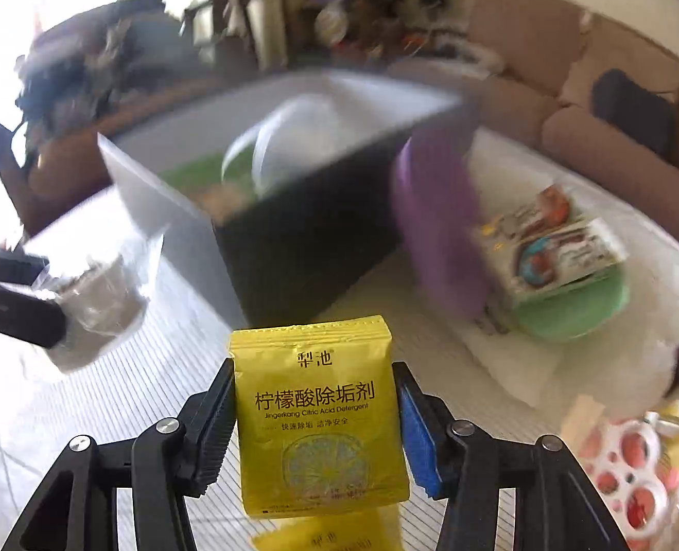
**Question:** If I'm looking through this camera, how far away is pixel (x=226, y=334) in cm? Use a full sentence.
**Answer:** The distance from the camera to pixel (x=226, y=334) is 21.1 cm.

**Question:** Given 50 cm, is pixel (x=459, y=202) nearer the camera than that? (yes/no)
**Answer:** Yes

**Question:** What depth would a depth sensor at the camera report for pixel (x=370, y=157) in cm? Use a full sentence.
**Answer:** Seen from the camera, pixel (x=370, y=157) lies at a depth of 18.8 cm.

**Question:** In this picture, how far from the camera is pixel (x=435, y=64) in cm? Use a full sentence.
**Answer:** The photo places pixel (x=435, y=64) at a depth of 96.1 cm.

